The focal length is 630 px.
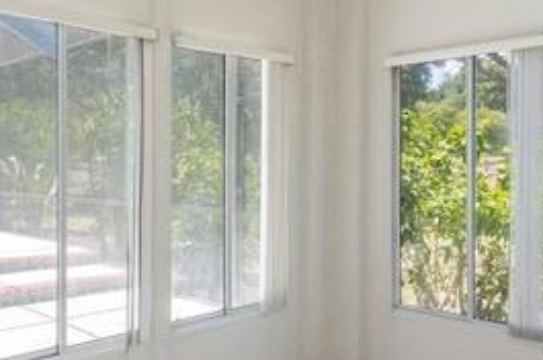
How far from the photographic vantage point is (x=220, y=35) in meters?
3.66

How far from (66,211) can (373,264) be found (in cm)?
217

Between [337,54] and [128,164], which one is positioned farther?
[337,54]

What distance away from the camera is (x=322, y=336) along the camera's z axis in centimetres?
438

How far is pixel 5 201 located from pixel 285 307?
6.94 feet

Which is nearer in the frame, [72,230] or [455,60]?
[72,230]

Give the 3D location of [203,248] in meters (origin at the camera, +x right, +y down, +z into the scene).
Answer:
(-0.42, 0.41, 3.73)

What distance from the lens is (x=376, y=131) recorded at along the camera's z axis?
168 inches

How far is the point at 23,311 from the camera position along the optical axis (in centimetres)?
281

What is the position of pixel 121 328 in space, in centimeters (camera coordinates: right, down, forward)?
(-79, 78, 323)

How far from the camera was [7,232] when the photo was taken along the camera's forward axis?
273cm

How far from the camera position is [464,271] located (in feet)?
13.1

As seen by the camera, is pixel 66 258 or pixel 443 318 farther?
pixel 443 318

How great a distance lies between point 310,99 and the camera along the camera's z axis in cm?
428

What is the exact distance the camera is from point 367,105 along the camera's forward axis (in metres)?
4.31

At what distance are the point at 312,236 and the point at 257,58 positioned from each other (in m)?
1.27

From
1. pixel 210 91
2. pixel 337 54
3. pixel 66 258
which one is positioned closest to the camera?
pixel 66 258

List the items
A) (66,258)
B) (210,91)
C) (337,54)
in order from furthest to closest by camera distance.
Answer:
(337,54) > (210,91) > (66,258)

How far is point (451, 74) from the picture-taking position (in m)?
3.98

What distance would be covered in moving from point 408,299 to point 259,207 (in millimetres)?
1149

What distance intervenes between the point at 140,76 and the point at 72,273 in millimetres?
1075

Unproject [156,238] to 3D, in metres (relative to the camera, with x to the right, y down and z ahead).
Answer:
(-0.63, 0.31, 3.34)

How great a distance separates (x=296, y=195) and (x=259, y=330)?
0.92 metres
